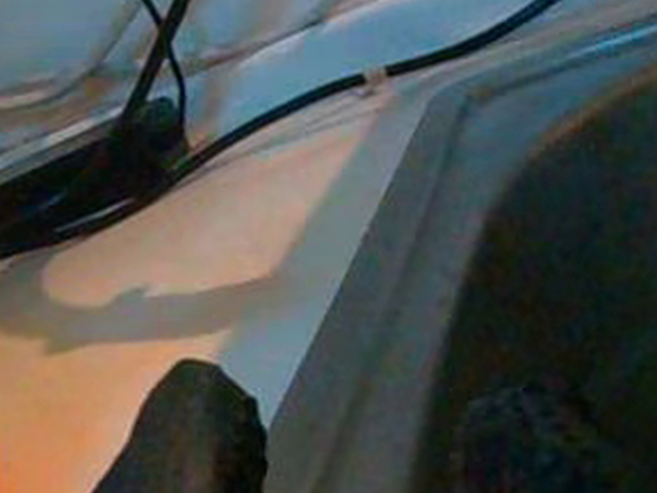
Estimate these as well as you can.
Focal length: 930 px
distance from camera to the point at 304,71: 46.0 cm
z offset the point at 400,163 from the point at 566,407: 24.1 cm
the point at 384,227 camera depth: 28.1 cm
depth at the point at 473,74: 39.3 cm
estimated depth of the point at 507,92: 35.2 cm
camera range to the point at 523,7: 41.6 cm
